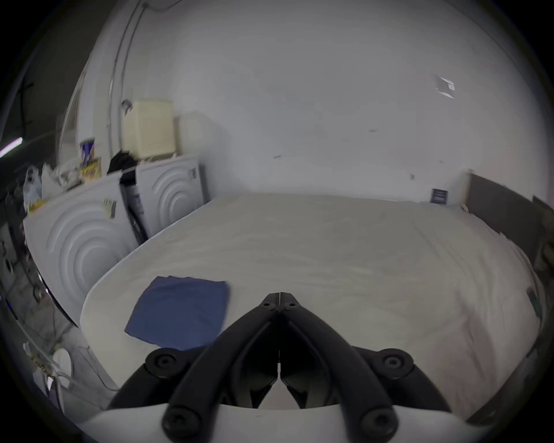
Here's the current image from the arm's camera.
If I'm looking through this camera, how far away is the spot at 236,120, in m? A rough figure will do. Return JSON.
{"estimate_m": 1.04}
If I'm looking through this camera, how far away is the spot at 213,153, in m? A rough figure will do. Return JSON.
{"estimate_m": 1.19}
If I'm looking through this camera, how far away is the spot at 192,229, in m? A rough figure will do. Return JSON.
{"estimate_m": 0.68}
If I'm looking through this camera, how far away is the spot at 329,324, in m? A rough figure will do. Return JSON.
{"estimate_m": 0.28}
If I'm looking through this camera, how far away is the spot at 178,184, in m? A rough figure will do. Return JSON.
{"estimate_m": 0.94}
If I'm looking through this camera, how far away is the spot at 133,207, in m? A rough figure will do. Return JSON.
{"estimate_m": 0.69}
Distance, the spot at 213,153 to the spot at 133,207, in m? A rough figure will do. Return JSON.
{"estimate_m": 0.75}
